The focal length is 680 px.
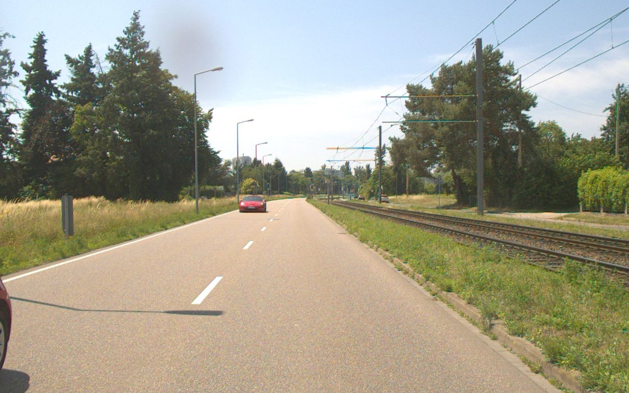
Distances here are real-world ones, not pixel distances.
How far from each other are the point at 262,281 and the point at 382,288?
2167mm

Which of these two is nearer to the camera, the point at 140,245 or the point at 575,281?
the point at 575,281

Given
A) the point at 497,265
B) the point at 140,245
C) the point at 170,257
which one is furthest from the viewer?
the point at 140,245

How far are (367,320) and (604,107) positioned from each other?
6209 centimetres

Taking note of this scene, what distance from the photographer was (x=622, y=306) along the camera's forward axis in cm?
748

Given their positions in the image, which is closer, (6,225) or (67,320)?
(6,225)

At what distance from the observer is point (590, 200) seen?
44.8 metres

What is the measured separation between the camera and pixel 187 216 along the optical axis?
35850mm

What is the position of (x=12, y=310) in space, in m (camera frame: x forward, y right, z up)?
(5.65, -2.52, -0.91)

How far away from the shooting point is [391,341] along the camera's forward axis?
280 inches

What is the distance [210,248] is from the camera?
62.8 feet

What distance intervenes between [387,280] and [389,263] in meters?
2.94

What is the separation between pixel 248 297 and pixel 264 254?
7081 mm

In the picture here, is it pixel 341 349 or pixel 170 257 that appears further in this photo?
pixel 170 257

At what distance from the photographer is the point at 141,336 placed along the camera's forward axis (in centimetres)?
731

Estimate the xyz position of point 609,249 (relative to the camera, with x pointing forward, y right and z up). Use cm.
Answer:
(1858, 803, -137)

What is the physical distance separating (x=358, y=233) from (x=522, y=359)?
17.6m

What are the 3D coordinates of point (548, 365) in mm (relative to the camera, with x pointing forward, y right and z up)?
(6040, 2065, -1422)

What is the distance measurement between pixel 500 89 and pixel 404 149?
18.4 meters

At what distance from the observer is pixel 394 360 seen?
20.9ft

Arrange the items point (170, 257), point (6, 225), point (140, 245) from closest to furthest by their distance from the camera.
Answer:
point (6, 225)
point (170, 257)
point (140, 245)

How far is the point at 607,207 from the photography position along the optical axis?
42.8 metres

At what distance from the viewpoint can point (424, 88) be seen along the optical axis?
7948 cm
